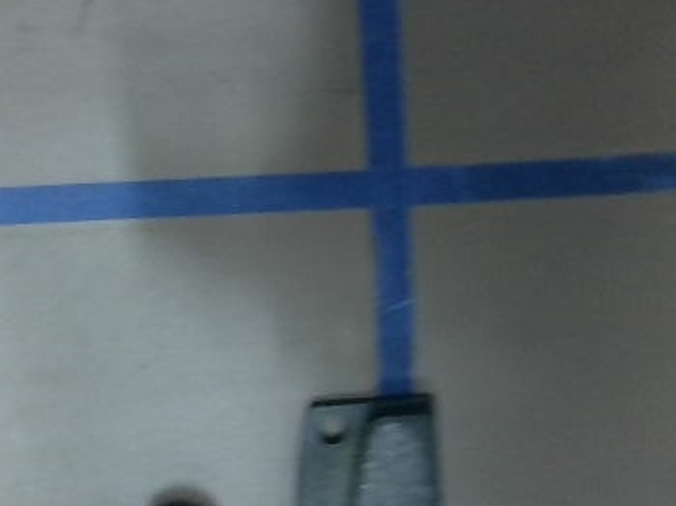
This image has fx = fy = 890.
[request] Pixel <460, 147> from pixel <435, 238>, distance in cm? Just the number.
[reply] 2.4
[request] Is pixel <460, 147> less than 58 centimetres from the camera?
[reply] yes
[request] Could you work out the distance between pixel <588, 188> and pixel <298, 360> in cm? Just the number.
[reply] 8.8
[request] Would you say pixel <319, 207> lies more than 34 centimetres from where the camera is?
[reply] no
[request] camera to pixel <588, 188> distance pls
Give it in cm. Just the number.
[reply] 23.8
